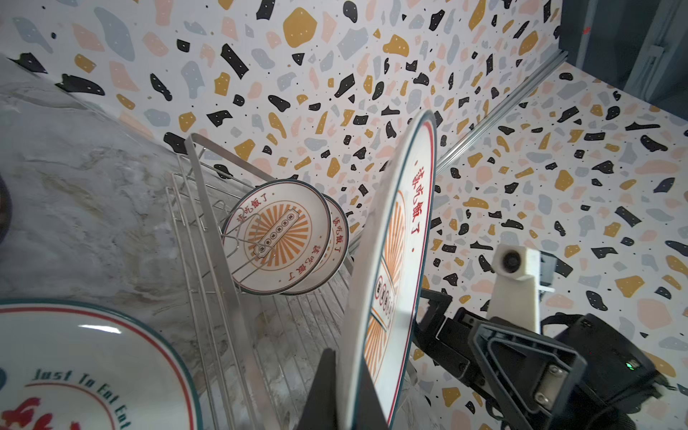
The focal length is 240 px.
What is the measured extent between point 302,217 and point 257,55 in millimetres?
323

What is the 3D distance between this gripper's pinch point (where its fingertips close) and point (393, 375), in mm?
109

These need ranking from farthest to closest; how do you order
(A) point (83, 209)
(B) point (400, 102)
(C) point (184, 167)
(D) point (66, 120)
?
1. (B) point (400, 102)
2. (C) point (184, 167)
3. (D) point (66, 120)
4. (A) point (83, 209)

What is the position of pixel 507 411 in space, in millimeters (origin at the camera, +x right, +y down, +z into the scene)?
(117, 120, 167)

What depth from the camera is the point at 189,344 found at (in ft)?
0.878

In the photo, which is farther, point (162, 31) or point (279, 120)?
point (279, 120)

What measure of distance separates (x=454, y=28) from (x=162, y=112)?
689 mm

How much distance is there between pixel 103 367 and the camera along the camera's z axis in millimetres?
184

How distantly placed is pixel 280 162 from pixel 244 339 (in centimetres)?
51.1

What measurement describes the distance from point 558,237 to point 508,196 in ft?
0.565

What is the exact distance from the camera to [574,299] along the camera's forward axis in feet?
2.080

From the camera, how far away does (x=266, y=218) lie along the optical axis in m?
0.392

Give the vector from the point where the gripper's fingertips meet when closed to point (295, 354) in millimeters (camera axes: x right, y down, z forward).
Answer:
(-70, 138, 286)

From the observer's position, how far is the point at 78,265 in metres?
0.235

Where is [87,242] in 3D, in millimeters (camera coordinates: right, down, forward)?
(-266, 15, 253)

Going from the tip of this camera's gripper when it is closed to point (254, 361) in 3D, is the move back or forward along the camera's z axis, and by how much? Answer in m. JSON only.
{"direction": "forward", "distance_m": 0.089}

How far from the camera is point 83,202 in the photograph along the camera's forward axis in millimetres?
277

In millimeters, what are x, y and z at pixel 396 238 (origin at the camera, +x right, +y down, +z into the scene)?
(39, 8, 166)

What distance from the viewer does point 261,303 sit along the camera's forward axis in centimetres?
39.2

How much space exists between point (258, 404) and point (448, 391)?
0.714 metres

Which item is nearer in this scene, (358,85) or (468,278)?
(358,85)

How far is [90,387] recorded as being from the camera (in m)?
0.174

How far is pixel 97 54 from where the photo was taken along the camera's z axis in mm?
375

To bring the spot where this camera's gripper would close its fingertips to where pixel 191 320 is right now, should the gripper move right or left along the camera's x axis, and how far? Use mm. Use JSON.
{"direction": "left", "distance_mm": 176}

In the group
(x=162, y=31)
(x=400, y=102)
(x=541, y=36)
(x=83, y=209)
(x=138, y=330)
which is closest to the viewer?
(x=138, y=330)

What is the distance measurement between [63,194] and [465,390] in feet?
2.947

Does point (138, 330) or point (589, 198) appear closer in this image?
point (138, 330)
